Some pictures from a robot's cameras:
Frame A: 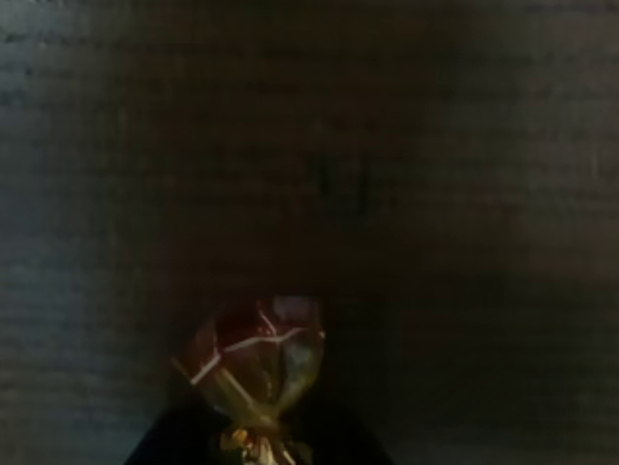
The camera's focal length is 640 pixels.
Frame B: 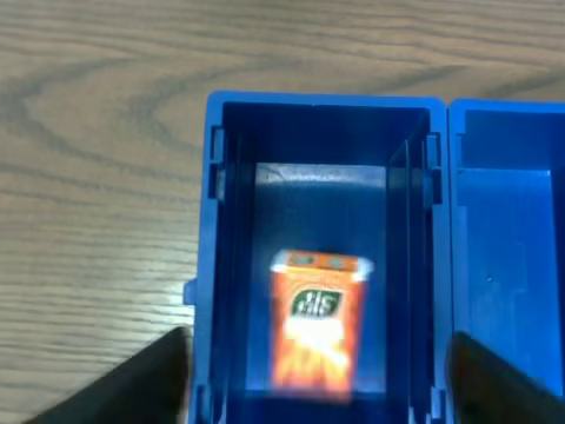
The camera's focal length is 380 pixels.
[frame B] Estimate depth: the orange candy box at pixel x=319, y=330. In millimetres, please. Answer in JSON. {"estimate_mm": 175}
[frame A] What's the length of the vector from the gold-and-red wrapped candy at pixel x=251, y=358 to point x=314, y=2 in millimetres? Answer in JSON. {"estimate_mm": 44}
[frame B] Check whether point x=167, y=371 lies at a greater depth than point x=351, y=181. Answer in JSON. {"estimate": false}
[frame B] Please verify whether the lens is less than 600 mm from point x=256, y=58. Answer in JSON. {"estimate": true}
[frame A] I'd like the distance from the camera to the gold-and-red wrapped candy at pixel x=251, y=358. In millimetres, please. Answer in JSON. {"estimate_mm": 81}
